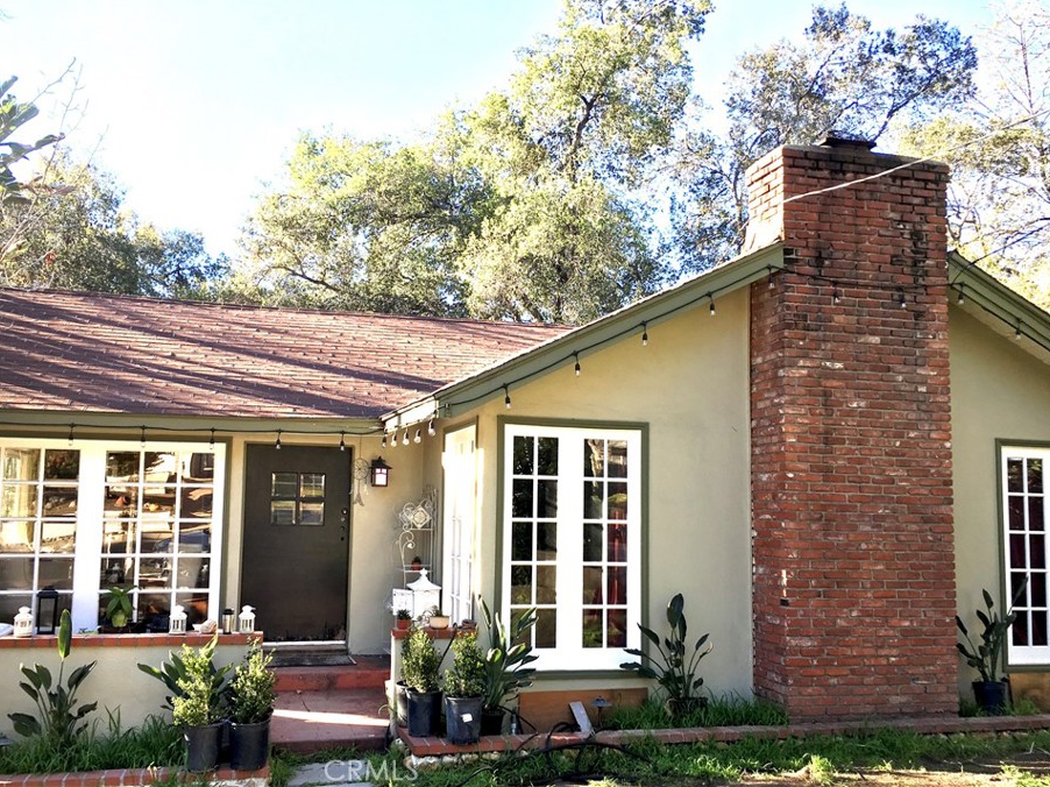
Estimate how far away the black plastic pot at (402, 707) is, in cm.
701.2
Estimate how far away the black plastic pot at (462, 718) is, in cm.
653.9
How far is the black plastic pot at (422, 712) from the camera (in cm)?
669.5
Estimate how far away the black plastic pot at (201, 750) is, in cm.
602.7
